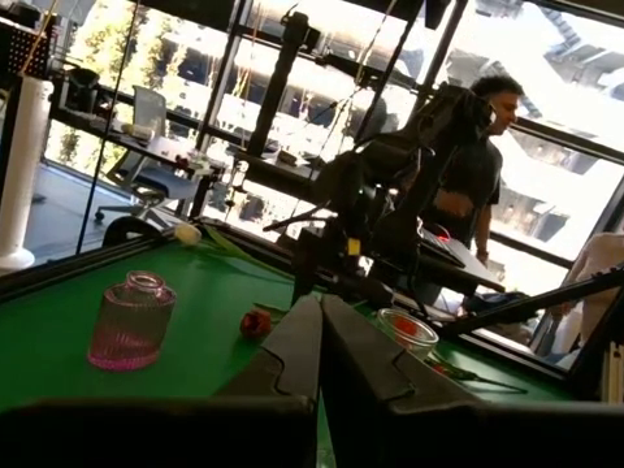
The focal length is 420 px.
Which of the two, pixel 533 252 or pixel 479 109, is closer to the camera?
pixel 479 109

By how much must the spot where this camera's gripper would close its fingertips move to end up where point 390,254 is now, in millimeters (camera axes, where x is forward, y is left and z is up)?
(635, -134, -15)

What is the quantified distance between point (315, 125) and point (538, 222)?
1836mm

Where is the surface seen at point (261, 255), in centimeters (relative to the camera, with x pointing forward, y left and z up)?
(80.5, 9.8, -4.2)

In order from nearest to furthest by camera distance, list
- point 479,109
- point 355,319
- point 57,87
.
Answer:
1. point 355,319
2. point 479,109
3. point 57,87

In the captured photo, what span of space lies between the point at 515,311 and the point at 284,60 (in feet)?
2.62

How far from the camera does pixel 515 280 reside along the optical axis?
3.38 m

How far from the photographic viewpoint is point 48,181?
3.29m

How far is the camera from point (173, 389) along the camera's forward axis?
37.0 cm

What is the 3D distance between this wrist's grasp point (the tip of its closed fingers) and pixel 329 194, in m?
0.43

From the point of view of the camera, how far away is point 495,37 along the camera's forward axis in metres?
3.16

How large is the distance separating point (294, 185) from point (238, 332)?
2.048 feet

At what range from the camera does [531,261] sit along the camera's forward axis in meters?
3.35

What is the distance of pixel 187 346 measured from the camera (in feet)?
1.46

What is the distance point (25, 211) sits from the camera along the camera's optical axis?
1934mm

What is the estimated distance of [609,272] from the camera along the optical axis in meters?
0.72

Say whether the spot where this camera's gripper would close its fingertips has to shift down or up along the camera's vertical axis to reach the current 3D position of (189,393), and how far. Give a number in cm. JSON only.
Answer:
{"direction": "down", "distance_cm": 12.6}

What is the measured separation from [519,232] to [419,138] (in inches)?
118.71

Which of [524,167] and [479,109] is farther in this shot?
[524,167]

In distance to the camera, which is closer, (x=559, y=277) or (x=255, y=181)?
(x=255, y=181)

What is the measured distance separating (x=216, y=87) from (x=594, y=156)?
288.3cm

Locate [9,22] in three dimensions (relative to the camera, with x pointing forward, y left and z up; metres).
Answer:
(1.909, 1.467, 1.027)

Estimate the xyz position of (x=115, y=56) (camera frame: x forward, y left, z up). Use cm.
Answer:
(335.2, 163.6, 147.2)

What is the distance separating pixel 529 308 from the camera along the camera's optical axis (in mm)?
753

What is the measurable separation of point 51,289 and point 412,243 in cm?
55.1

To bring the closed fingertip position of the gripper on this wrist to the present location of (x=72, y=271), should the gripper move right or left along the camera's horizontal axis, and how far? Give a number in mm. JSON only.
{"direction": "left", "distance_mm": 288}

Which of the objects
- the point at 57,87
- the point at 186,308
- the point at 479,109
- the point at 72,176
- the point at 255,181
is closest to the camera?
the point at 186,308
